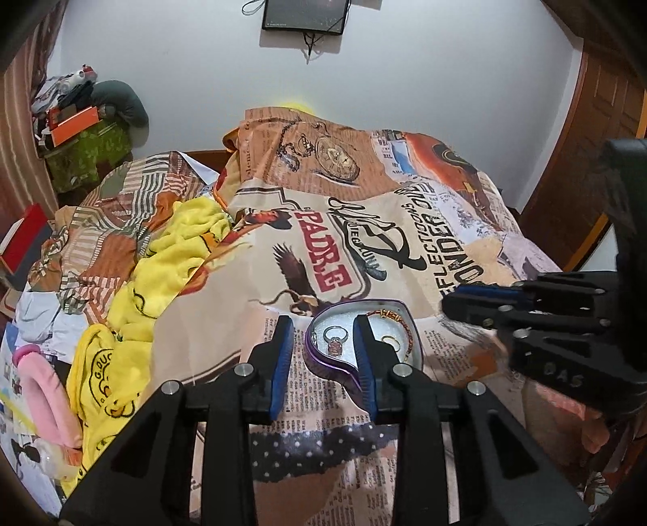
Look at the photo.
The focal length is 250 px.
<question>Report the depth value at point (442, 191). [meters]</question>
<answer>0.465 m</answer>
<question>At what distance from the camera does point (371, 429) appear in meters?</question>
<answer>0.163 m</answer>
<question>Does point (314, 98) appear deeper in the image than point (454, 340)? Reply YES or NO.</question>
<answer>YES</answer>
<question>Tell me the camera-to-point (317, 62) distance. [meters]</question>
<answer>1.003 m</answer>
